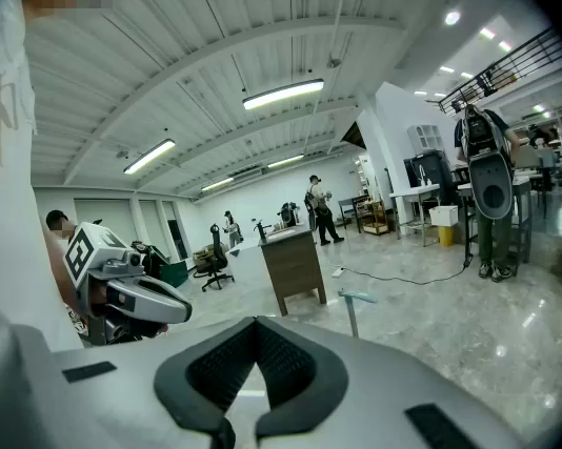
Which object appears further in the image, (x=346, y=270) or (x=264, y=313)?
(x=346, y=270)

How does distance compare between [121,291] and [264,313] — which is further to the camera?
[264,313]

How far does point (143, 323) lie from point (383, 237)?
3480mm

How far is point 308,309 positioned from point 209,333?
61.23 inches

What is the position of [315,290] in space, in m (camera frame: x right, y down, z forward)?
(0.403, 0.747, 1.715)

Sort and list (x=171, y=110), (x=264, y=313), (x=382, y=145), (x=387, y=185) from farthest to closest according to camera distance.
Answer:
(x=387, y=185) → (x=382, y=145) → (x=171, y=110) → (x=264, y=313)

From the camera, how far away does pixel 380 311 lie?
108.3 cm

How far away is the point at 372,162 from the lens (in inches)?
134.53

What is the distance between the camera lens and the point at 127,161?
214.8 cm

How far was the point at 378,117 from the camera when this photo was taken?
2459 millimetres

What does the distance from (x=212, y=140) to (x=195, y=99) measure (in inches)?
45.90

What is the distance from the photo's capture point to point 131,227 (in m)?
2.941

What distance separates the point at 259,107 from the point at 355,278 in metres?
3.108

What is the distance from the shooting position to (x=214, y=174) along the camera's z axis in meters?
4.231

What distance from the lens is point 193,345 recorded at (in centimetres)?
5.8

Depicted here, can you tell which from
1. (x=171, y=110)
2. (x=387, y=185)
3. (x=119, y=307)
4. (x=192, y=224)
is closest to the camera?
(x=119, y=307)

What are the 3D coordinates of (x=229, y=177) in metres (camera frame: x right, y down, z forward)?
(-1.434, -1.381, 4.325)

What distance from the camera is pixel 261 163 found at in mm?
4427

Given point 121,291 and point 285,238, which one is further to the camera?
point 285,238

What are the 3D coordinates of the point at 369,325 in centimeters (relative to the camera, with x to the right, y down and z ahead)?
(68.4, 72.6, 98.5)

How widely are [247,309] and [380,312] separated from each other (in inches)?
52.51

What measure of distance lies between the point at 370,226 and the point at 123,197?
18.961ft

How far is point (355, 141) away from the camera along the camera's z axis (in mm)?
4603
